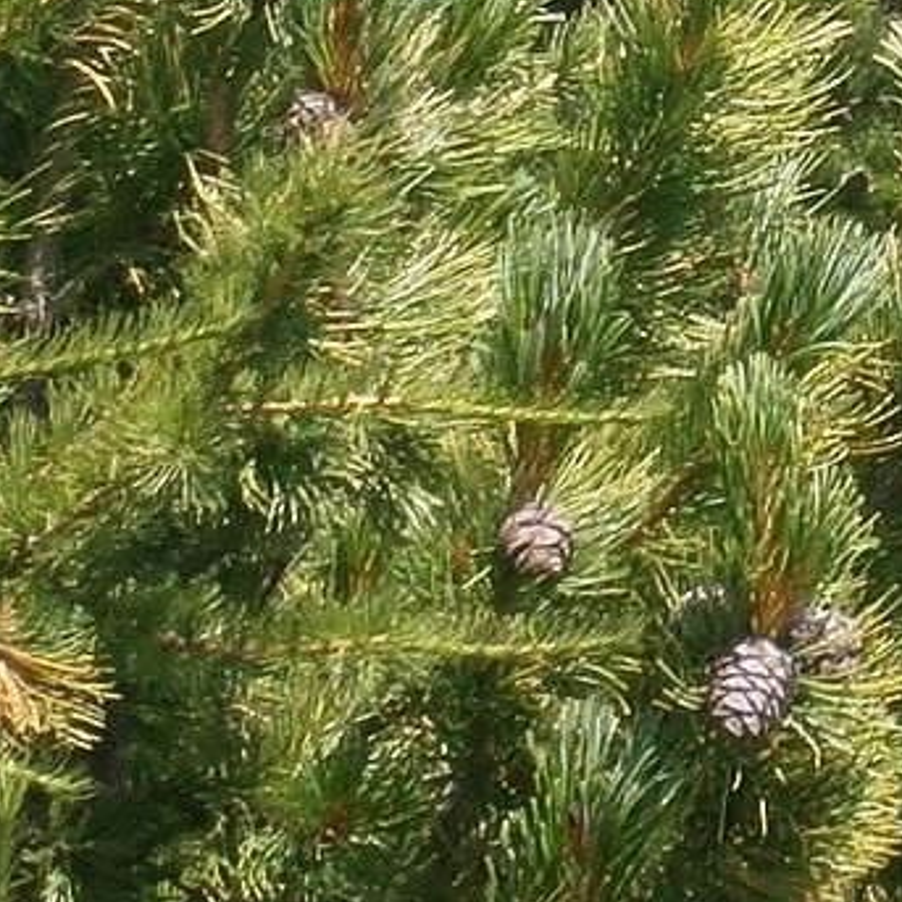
Query: Distance of the pine cone located at x=750, y=687 from the lens?
Result: 240 cm, roughly.
Query: How much jaw opening does the pine cone located at x=750, y=687 require?
Result: About 5 cm, judging by the image.
